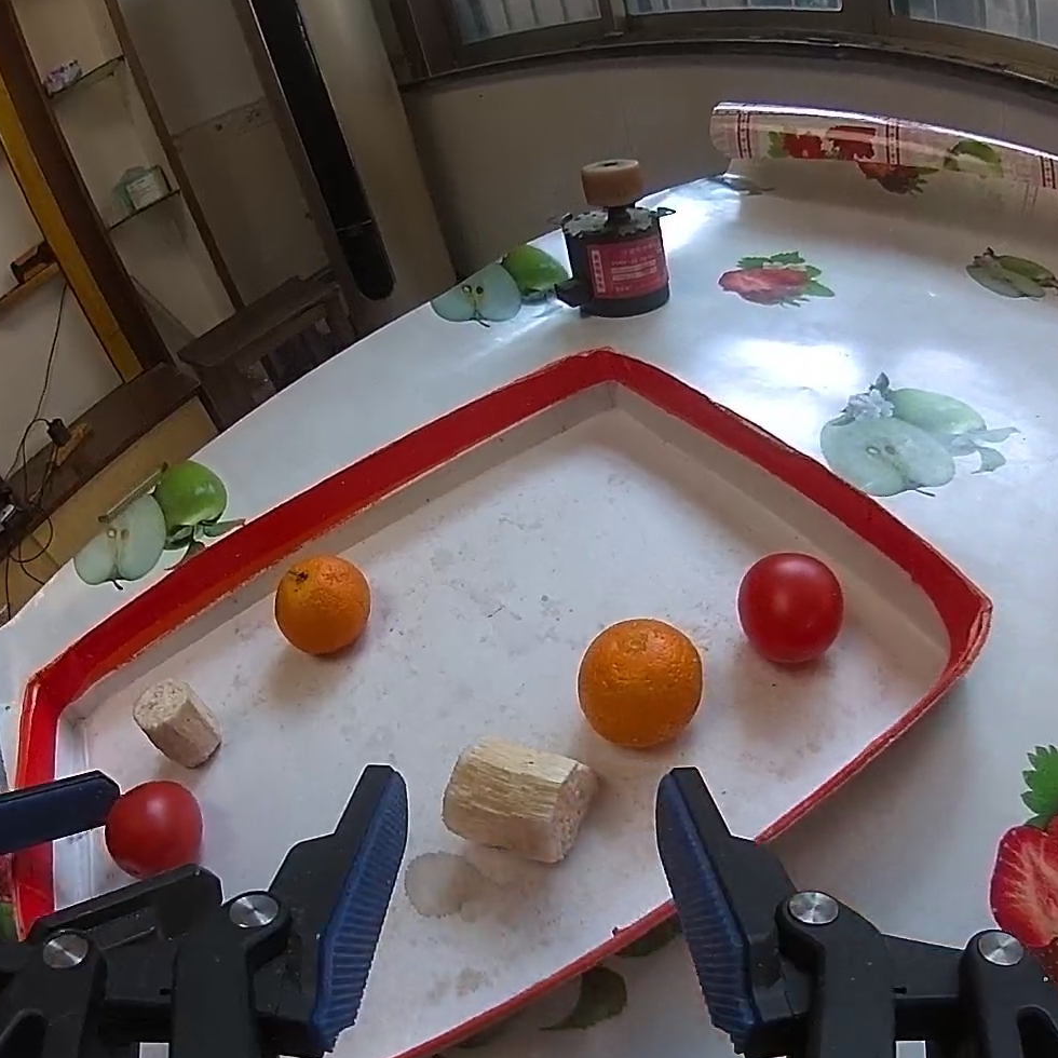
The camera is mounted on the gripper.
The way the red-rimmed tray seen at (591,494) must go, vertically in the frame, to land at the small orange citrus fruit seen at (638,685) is down.
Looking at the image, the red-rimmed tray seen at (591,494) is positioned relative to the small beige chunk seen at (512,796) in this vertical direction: up.
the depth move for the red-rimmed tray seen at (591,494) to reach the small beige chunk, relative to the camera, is closer
